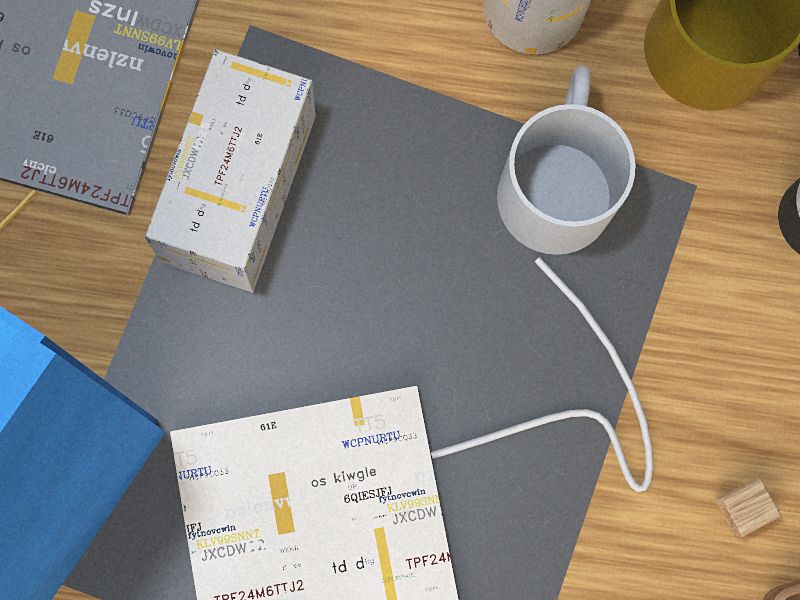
camera-to-mug @ (565, 174) distance ... 36.7 inches
the box @ (232, 170) z distance from camera ... 33.7 inches
the block @ (748, 507) range from camera ... 34.7 inches
the surface at (145, 19) depth (from camera) ... 37.0 inches
distance camera to the surface at (733, 406) ... 35.9 inches
